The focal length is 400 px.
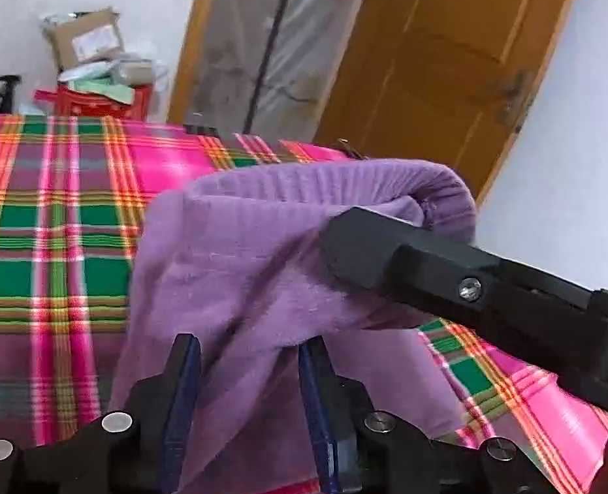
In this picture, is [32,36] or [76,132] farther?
[32,36]

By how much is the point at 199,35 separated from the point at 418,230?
4.593 feet

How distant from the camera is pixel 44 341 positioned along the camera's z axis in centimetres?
21.1

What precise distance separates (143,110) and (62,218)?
3.049 feet

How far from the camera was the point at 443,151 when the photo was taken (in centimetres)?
130.5

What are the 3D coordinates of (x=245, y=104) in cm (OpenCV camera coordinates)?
(-26.0, -66.3, 178.5)

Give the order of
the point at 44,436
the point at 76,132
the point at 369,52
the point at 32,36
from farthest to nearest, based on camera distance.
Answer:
the point at 369,52 → the point at 32,36 → the point at 76,132 → the point at 44,436

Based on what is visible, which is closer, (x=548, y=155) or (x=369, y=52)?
(x=548, y=155)

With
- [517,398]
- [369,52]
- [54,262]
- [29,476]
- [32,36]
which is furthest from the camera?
[369,52]

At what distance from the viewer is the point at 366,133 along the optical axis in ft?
5.555

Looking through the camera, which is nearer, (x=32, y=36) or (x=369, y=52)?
(x=32, y=36)

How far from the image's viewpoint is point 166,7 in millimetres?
1113

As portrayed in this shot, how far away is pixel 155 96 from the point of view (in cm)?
129.4

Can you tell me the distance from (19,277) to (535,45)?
4.266 feet

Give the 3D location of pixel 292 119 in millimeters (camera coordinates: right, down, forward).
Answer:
(-47, -643, 1963)

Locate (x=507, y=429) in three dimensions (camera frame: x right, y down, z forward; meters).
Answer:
(0.176, 0.152, 0.285)

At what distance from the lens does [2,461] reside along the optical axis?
53mm

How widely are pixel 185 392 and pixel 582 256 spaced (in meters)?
1.408

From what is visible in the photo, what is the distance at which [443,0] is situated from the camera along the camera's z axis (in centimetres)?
124.0

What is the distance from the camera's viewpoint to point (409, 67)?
1.436 m

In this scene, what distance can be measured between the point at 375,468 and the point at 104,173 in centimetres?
40.5

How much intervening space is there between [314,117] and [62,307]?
193.2 cm

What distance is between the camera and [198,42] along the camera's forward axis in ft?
4.090
